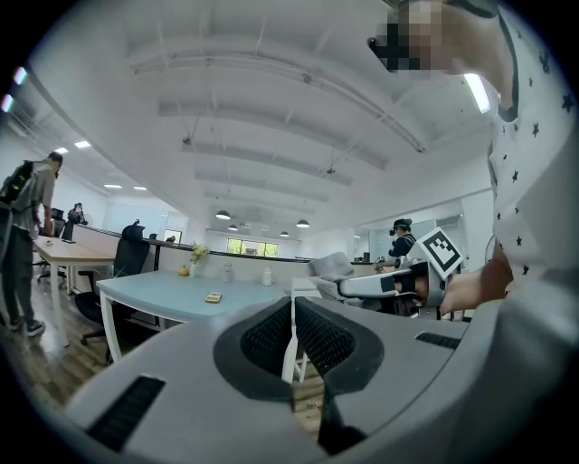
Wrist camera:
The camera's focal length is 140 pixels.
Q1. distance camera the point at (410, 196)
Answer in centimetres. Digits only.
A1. 255

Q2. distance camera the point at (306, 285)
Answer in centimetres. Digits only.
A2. 129

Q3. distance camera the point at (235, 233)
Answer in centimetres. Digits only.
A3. 593

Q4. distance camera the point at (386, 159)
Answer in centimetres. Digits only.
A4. 296

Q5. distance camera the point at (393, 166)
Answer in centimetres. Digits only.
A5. 291

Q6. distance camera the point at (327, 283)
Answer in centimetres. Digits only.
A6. 19

